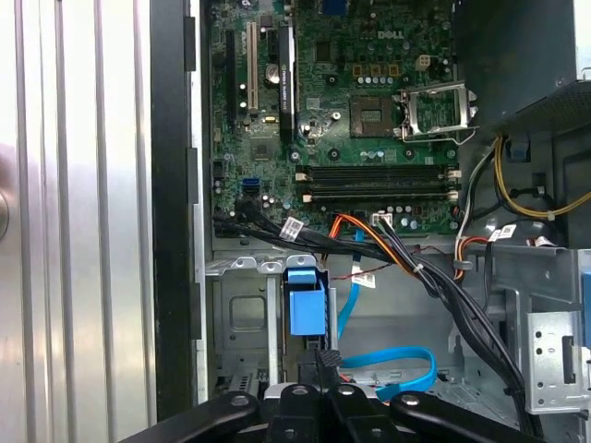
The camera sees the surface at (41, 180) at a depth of 0.37 meters.
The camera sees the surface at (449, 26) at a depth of 0.37 meters.
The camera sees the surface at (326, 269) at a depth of 0.23 meters.
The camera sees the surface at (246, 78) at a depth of 0.36 meters.
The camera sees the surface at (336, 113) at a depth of 0.36 meters.
